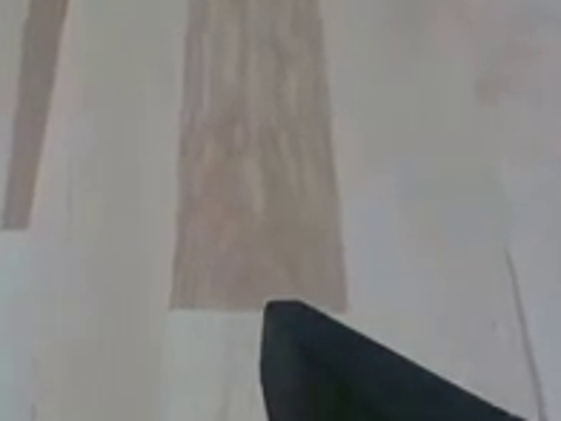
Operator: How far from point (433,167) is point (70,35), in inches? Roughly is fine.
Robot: 5 inches.
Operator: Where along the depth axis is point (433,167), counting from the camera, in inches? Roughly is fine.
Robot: 11 inches.
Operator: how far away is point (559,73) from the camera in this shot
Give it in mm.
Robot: 320 millimeters.
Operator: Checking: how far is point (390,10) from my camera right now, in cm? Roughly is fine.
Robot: 34 centimeters.
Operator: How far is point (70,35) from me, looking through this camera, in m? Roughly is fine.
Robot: 0.32 meters.
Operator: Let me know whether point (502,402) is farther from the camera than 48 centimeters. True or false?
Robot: False.
